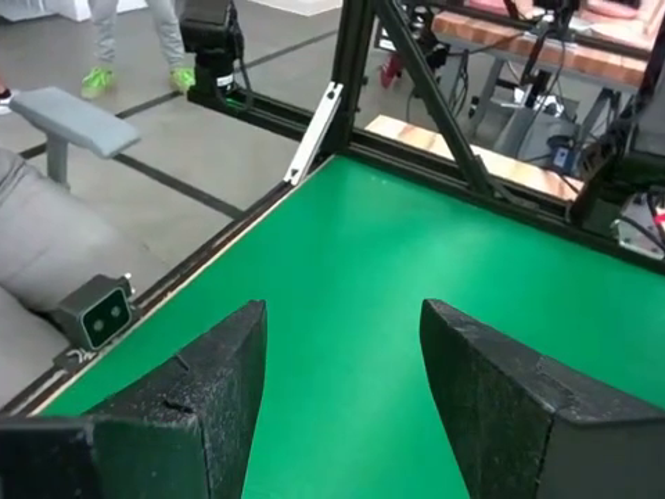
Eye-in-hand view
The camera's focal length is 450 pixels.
Q1. please estimate depth for the surface at [493, 390]
Reply in plain English.
A1. Close to 7.7 cm.

Q2. please estimate depth for the surface at [111, 179]
Reply in plain English.
A2. Close to 197.0 cm.

Q3. please estimate depth for the surface at [514, 241]
Reply in plain English.
A3. Close to 58.4 cm.

Q4. please estimate depth for the surface at [642, 370]
Reply in plain English.
A4. Close to 44.5 cm.

Q5. please estimate depth for the surface at [398, 401]
Reply in plain English.
A5. Close to 37.7 cm.

Q6. please estimate depth for the surface at [154, 96]
Reply in plain English.
A6. Close to 274.4 cm.

